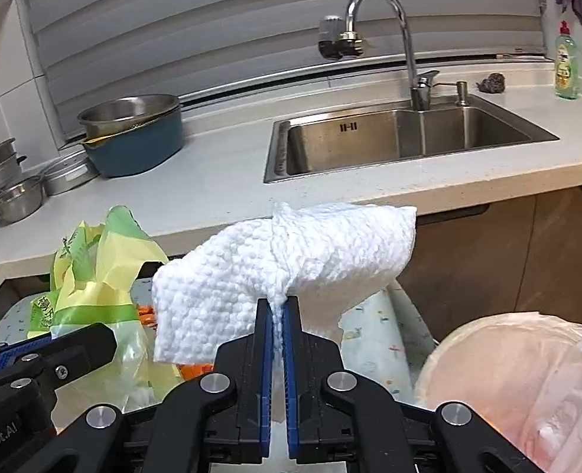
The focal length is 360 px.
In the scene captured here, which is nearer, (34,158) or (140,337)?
(140,337)

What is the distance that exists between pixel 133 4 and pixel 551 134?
1.117 metres

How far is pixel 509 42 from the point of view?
35.39 inches

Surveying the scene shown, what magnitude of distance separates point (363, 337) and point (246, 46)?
2.869 feet

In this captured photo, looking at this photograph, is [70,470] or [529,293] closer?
[70,470]

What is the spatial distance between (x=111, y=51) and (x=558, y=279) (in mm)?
1308

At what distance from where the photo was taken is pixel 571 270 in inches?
23.24

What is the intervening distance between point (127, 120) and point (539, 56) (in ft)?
4.126

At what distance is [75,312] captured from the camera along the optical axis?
0.141 meters

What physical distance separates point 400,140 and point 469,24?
0.460 meters

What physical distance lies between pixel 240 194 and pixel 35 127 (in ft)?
3.056

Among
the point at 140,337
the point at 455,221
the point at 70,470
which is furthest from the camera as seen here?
the point at 455,221

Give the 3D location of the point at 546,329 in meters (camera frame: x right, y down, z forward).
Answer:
(0.295, 0.110, 0.338)

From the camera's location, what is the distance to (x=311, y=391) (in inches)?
3.13

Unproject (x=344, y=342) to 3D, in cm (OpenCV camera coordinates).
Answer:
(5.6, 11.1, 36.8)

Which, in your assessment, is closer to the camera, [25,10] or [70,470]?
[70,470]

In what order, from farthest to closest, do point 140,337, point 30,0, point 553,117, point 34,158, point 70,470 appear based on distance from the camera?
point 34,158
point 30,0
point 553,117
point 140,337
point 70,470

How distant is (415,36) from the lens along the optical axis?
913mm

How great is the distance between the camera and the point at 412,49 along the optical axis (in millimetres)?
782

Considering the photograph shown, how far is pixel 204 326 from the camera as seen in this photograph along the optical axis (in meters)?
0.118

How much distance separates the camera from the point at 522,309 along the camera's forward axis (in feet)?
2.096

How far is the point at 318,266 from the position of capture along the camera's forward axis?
12.5 centimetres

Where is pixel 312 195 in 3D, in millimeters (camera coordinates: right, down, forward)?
(32, -59, 532)
